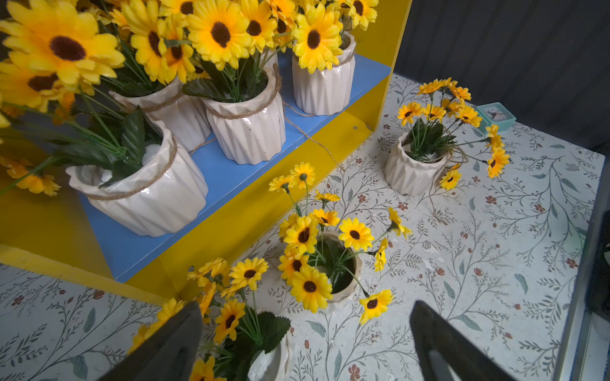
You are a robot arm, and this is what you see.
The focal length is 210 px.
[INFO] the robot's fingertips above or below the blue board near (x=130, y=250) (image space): below
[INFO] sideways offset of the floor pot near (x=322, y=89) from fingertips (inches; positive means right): 1.0
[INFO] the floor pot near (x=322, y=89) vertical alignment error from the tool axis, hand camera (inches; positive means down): -2.8
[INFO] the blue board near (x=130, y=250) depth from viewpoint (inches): 8.7
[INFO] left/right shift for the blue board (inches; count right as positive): -7.1
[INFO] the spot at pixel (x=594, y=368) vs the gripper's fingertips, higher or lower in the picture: lower
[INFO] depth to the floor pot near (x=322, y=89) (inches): 11.4
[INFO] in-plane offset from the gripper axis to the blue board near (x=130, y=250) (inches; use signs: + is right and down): (-7.1, 2.5)
